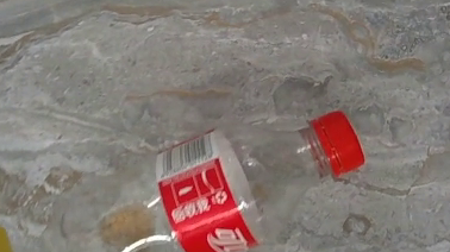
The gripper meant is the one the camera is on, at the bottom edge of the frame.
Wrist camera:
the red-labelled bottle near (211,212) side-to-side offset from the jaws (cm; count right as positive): -1.2
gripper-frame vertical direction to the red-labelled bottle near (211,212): down
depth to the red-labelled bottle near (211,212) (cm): 20.5
